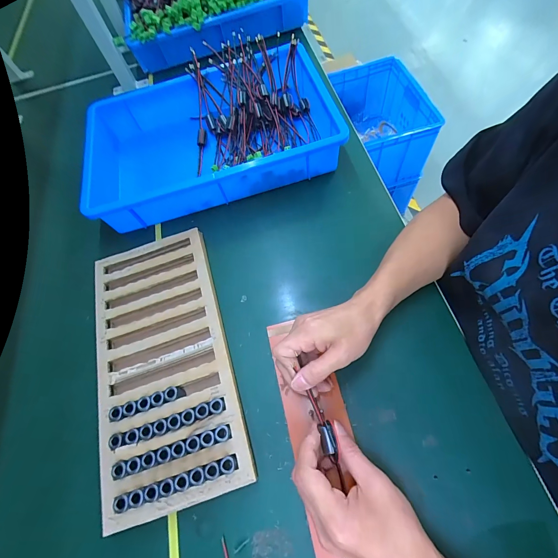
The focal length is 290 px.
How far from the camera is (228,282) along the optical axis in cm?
44.5

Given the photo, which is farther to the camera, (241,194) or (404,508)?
(241,194)

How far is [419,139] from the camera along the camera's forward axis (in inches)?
35.67

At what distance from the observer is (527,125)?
269 mm

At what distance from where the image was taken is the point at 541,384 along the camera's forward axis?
257 millimetres

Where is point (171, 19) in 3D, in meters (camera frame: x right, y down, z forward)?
(-0.217, -0.524, 0.594)

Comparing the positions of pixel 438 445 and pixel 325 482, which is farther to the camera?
pixel 438 445

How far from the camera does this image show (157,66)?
0.656m

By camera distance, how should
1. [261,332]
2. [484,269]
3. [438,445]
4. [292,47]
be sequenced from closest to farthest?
[484,269]
[438,445]
[261,332]
[292,47]

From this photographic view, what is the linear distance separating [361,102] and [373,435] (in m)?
1.162

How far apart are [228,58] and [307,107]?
16.3cm

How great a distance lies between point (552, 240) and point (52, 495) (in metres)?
0.588

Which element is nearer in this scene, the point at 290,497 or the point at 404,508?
the point at 404,508

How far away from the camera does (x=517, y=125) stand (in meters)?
0.288

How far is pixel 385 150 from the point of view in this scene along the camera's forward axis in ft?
3.013

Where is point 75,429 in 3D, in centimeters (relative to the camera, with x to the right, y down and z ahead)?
(-26.7, 19.8, 38.6)

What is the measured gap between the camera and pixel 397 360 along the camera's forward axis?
37.1cm

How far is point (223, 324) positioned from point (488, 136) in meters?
0.413

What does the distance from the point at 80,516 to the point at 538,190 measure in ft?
1.913

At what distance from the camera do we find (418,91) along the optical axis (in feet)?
3.103

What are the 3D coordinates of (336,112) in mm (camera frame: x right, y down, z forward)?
(86, -251, 445)

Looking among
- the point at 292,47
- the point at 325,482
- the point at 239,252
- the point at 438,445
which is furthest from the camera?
the point at 292,47

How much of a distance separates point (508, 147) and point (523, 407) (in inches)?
10.11
